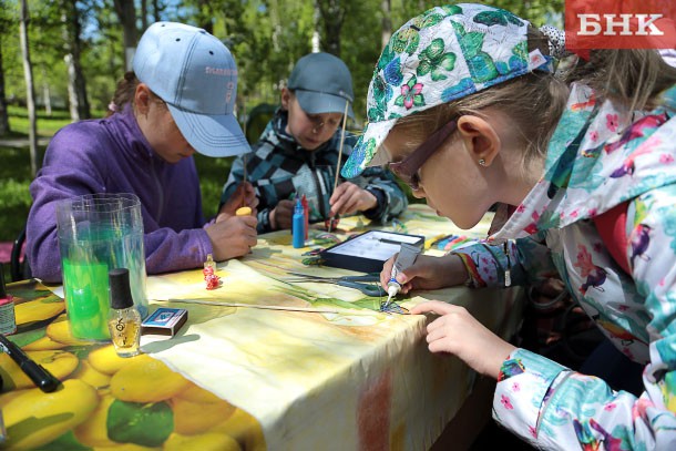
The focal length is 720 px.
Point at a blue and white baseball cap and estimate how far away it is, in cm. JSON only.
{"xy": [193, 84], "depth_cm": 104.0}
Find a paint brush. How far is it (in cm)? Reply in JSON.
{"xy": [339, 159], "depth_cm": 131.4}
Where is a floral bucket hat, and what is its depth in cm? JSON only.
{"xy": [441, 68], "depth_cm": 74.2}
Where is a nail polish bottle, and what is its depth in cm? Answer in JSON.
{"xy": [123, 315], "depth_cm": 70.3}
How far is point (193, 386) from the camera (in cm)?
66.2
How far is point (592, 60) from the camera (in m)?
0.747
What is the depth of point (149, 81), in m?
1.062
